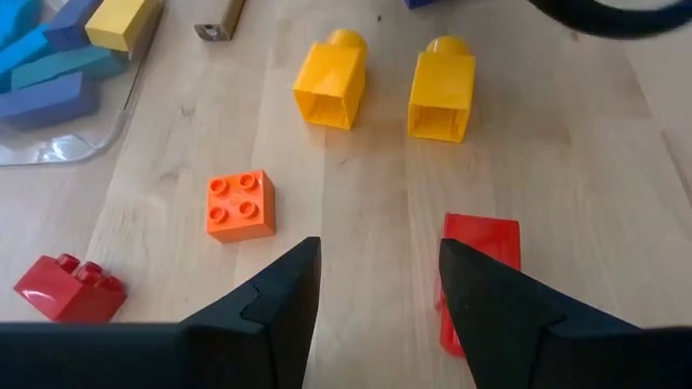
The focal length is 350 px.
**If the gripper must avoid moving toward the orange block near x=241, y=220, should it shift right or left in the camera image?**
right

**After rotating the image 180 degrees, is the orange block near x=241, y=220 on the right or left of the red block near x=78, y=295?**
left

